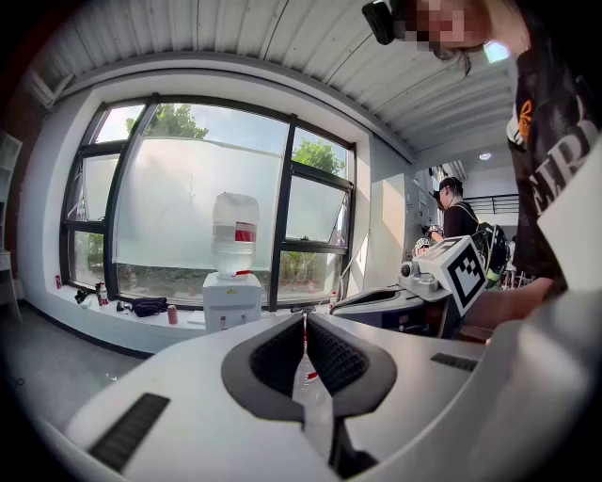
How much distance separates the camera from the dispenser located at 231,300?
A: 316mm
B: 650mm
B

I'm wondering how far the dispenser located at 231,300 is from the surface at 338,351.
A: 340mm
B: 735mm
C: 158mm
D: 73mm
B

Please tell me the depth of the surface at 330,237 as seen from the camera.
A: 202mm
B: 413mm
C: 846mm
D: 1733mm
D

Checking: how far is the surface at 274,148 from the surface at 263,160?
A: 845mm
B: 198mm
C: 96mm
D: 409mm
B

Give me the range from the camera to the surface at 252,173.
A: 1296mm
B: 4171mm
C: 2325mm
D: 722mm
A

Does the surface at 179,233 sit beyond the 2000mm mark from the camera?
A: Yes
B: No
B

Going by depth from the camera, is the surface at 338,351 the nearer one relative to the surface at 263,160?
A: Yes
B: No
A

